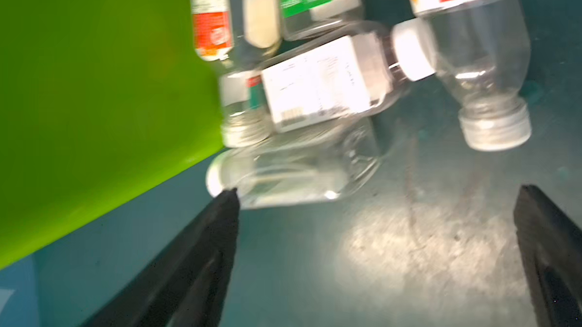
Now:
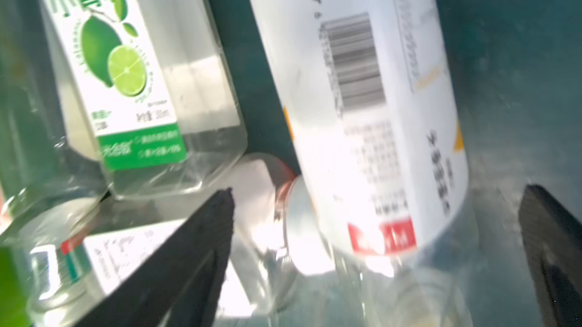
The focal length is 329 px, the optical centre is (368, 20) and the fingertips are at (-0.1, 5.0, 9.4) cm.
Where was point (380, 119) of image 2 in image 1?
out of view
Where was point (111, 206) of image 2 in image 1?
[283, 49]
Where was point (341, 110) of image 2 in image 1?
out of view
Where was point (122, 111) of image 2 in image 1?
out of view
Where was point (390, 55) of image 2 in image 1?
out of view
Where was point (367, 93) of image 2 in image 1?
out of view
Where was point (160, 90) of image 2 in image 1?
out of view
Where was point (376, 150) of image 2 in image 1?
out of view
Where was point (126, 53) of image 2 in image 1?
out of view
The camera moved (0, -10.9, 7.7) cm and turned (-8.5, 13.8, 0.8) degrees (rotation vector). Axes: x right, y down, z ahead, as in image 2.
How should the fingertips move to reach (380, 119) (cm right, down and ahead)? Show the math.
In image 1: out of view, so can't triangulate
Depth by eye ≈ 9.9 cm
Right of the camera ≈ 0.4 cm
Down from the camera ≈ 2.8 cm
Offset = (right, down, depth) - fingertips = (0.4, 2.8, 9.9) - (-0.1, 5.0, 9.4) = (0.5, -2.2, 0.5) cm
Would closing now pinch that exact spot? maybe
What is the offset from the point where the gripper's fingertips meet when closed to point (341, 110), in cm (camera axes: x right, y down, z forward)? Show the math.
In image 1: out of view, so can't triangulate
Depth by eye ≈ 9.9 cm
Right of the camera ≈ -0.8 cm
Down from the camera ≈ 2.5 cm
Offset = (right, down, depth) - fingertips = (-0.8, 2.5, 9.9) - (-0.1, 5.0, 9.4) = (-0.7, -2.5, 0.5) cm
Would closing now pinch that exact spot? no
